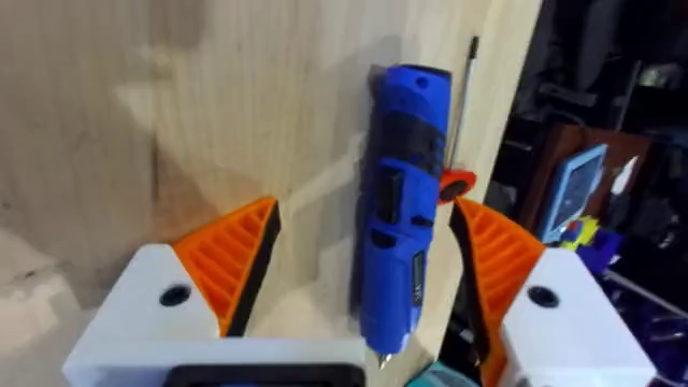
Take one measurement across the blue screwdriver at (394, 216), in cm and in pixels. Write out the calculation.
Actual span ≈ 3.7 cm
Endpoints: (367, 214), (433, 219)
Apparent span = √((433 - 367)² + (219 - 214)²) = 66 px
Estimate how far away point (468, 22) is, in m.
0.247
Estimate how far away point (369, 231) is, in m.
0.230
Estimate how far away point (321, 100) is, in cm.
19.2
